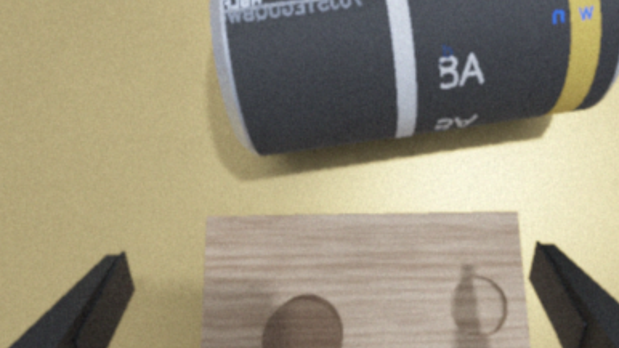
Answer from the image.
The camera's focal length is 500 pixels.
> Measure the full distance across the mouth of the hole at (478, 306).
0.8 inches
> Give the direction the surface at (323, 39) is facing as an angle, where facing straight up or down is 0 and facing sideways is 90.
16°
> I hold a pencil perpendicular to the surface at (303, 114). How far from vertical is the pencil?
54°
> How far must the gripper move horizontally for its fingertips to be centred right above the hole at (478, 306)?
2.0 inches
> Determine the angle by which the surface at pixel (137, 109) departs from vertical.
90°
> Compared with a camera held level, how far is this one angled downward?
81°
